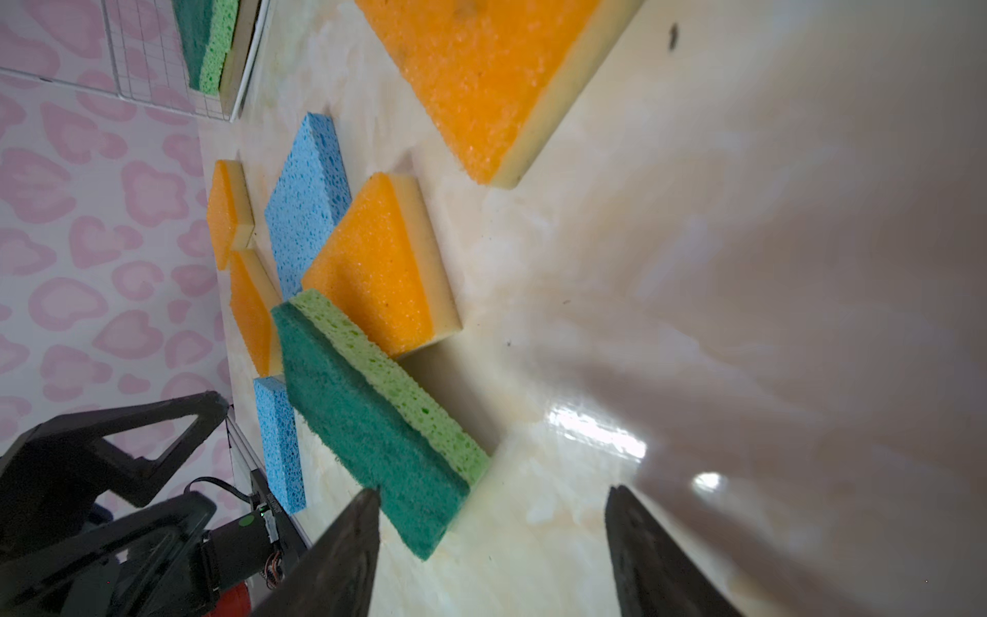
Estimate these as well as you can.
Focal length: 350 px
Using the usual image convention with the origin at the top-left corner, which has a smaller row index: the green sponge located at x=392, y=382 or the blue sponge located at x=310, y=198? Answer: the blue sponge
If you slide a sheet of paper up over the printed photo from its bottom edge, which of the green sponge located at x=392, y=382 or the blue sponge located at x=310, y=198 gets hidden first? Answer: the green sponge
